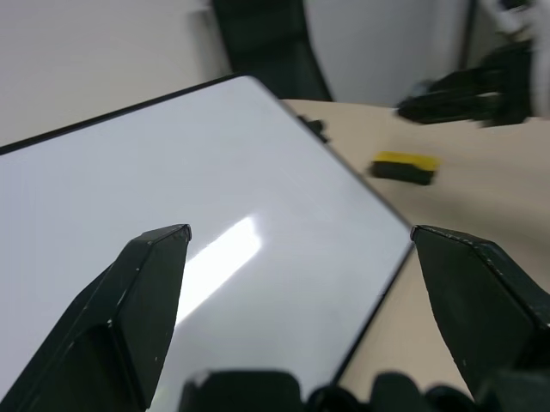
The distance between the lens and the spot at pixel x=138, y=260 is 70 mm.
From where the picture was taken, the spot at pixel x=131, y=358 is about 62 mm away.
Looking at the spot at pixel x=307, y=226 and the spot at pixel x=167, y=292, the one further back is the spot at pixel x=307, y=226.
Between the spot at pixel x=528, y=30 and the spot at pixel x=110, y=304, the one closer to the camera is the spot at pixel x=110, y=304.
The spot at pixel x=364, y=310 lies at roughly 227 mm from the camera.
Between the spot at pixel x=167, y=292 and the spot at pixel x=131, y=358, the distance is 21 mm.
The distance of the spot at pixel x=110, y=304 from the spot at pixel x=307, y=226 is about 194 mm.
